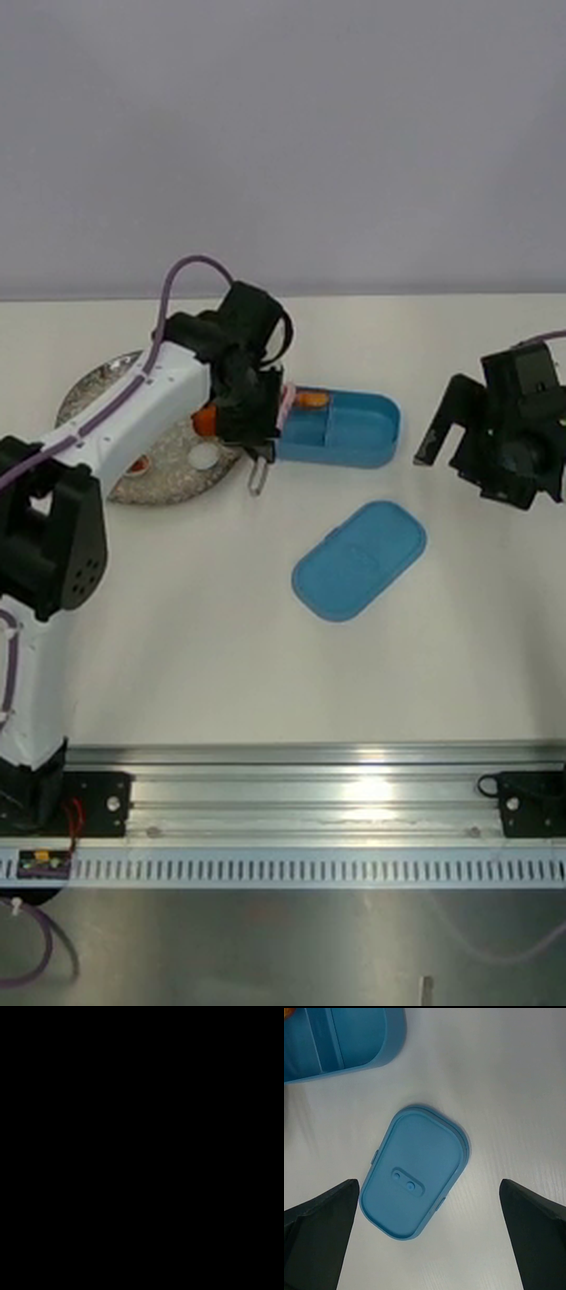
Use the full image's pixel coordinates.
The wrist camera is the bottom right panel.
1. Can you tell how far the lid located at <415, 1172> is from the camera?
30.1cm
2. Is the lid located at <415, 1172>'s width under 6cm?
No
